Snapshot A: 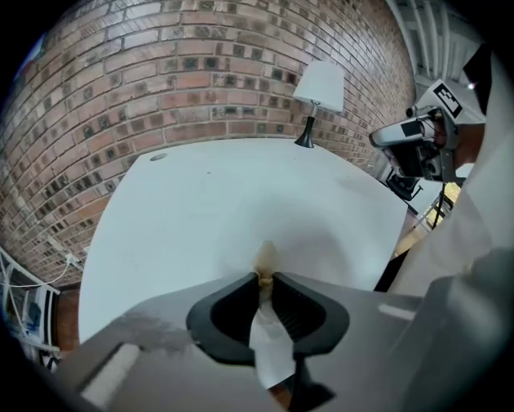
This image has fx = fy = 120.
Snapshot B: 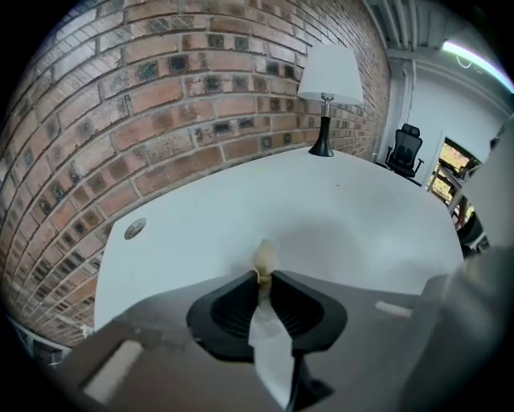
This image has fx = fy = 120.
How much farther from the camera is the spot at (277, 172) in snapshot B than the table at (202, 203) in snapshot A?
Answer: 11.3 cm.
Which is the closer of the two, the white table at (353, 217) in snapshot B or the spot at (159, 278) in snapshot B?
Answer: The spot at (159, 278) in snapshot B.
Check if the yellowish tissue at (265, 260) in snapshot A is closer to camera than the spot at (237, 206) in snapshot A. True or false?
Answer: True.
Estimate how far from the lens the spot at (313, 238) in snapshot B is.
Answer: 15.0 cm.
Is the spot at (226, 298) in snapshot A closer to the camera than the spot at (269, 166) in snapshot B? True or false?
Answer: True.
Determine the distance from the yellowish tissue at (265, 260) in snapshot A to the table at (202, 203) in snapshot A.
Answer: 13.3 cm.
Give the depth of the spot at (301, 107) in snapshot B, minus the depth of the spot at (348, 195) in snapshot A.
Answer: 12.5 cm.
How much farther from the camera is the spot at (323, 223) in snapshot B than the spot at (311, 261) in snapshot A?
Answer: 3.8 cm.
